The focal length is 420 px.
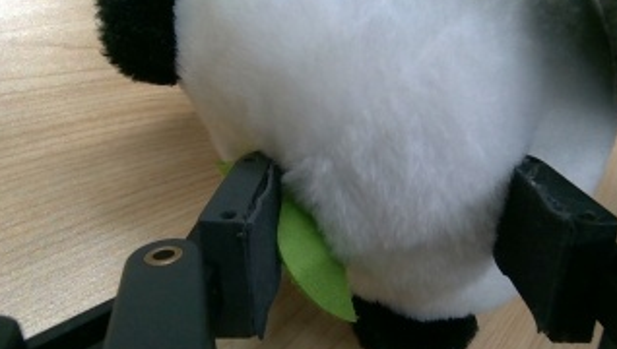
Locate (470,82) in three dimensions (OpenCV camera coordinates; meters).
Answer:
(0.037, -0.021, 0.092)

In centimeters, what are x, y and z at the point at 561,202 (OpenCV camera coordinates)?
(4.5, 0.5, 7.1)

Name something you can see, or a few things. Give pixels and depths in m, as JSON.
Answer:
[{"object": "fur", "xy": [369, 88], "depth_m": 0.095}, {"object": "green leaf", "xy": [315, 266], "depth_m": 0.093}]

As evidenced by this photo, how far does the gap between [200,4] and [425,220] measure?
0.077 m

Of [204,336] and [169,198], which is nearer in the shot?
[204,336]

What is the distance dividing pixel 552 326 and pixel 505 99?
1.98 inches

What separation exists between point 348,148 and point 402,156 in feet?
0.042

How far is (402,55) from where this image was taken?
3.65 inches

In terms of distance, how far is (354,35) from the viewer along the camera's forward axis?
94mm

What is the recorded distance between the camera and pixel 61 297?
0.115 metres

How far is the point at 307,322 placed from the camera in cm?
13.4

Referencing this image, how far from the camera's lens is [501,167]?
9.2 cm

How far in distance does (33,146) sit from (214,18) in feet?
0.244

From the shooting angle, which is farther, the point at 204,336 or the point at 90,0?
the point at 90,0

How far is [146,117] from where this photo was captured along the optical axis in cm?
15.6

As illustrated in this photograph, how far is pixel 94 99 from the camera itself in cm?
15.2

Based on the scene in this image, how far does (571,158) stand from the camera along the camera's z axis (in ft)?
0.357
